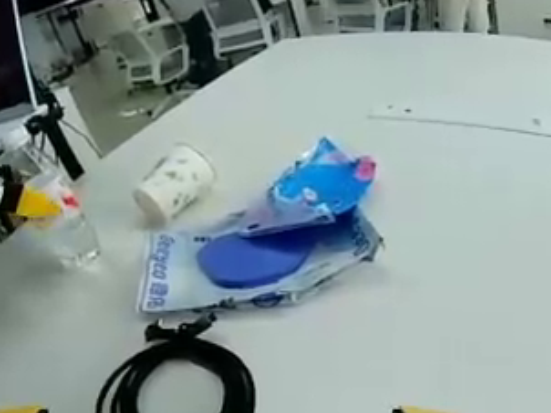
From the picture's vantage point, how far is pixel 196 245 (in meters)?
0.368

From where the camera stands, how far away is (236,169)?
50.0cm

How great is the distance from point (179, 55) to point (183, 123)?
8.735 feet

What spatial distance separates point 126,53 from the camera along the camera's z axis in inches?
116.97

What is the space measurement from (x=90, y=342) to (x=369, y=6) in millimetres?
2856

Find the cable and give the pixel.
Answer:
(177,402)

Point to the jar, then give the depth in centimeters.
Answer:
[72, 238], 36.6 centimeters

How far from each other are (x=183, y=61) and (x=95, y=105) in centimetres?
174.2

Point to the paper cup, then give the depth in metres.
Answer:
(172, 181), 0.408 metres

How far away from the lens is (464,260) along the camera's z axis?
29.0cm

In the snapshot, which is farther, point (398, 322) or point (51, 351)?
point (51, 351)

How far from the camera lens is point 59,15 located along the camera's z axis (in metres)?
4.250

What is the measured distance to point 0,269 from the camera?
1.431 ft

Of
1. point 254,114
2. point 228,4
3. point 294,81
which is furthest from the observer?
point 228,4

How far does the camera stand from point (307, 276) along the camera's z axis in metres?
0.299

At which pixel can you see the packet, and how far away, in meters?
[247, 262], 0.330 meters

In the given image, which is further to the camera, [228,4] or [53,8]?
[53,8]

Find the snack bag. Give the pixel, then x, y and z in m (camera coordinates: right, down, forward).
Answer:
(316, 185), at (0.040, -0.020, 0.370)

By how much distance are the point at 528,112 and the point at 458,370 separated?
439 mm

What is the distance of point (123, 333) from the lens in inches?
11.82

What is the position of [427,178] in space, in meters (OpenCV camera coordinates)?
(0.164, -0.032, 0.391)

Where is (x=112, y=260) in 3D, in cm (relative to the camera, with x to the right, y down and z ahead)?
(-17.9, 5.8, 39.5)
